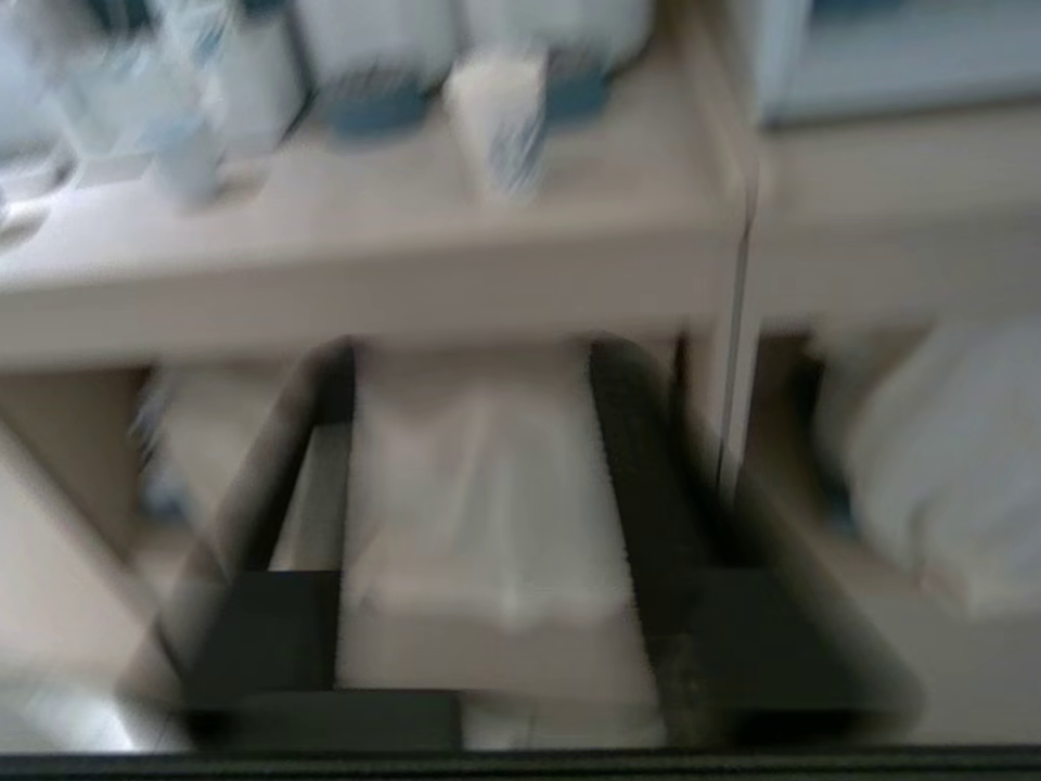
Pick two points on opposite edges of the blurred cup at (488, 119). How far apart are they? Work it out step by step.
Actual span ≈ 7.3 cm
Edges: (451, 118), (545, 123)
Apparent span = √((545 − 451)² + (123 − 118)²) = 94 px
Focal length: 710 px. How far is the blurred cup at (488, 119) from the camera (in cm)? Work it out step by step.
Distance = focal length × actual span ÷ apparent span = 710 × 7.3 ÷ 94 = 55.1 cm
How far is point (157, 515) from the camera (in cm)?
107.5
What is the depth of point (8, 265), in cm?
71.7
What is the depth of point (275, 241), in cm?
62.2
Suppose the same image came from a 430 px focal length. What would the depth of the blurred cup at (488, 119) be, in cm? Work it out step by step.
Distance = focal length × actual span ÷ apparent span = 430 × 7.3 ÷ 94 = 33.4 cm
